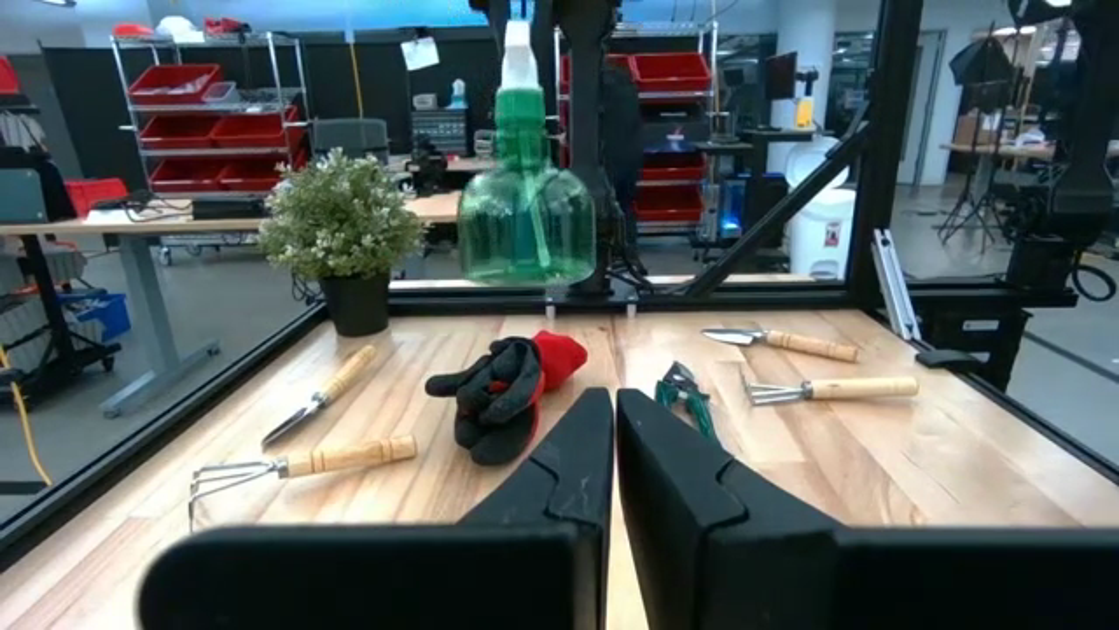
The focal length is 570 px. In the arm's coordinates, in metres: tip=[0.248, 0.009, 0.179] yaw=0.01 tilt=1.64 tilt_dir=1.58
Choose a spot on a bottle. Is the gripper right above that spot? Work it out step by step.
Bottle: pixel (527, 207)
Going straight down, the gripper lands: below the image
Offset right in the image ≈ -0.031 m
Offset up in the image ≈ 0.234 m
Image right, in the arm's axes = (cos(yaw), sin(yaw)) = (cos(0.01), sin(0.01)) = (1.000, 0.010)
Image up, in the arm's axes = (-sin(yaw), cos(yaw)) = (-0.010, 1.000)
Move = offset right · image right + offset up · image up = -0.031 · (1.000, 0.010) + 0.234 · (-0.010, 1.000) = (-0.033, 0.234) m
Goal = tip + move = (0.248, 0.009) + (-0.033, 0.234) = (0.215, 0.243) m
Length of the move = √((-0.033)² + 0.234²) = 0.236 m
Lined up (within 0.02 m)? 0.236 ≥ 0.02, so no
